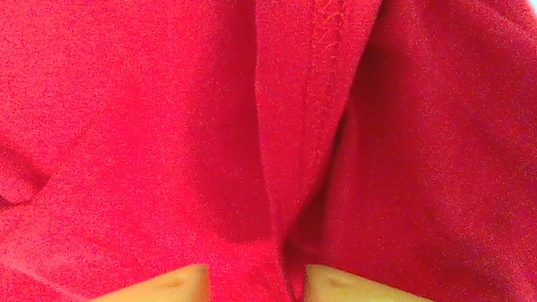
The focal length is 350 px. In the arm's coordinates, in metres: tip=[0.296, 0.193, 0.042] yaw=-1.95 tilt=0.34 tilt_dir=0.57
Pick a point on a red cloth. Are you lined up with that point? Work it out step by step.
Red cloth: at (167, 86)
Where the gripper would land: (271, 250)
Error right in the picture ≈ -0.035 m
Error up in the picture ≈ 0.051 m
Picture right, in the arm's axes = (cos(yaw), sin(yaw)) = (cos(-1.95), sin(-1.95)) = (-0.370, -0.929)
Picture up, in the arm's axes = (-sin(yaw), cos(yaw)) = (0.929, -0.370)
Move = error right × picture right + error up × picture up = -0.035 × (-0.370, -0.929) + 0.051 × (0.929, -0.370) = (0.060, 0.014) m
New position = tip + move = (0.296, 0.193) + (0.060, 0.014) = (0.356, 0.207) m
Distance to move = √(0.060² + 0.014²) = 0.062 m
Lined up (within 0.02 m)? 0.062 ≥ 0.02, so no
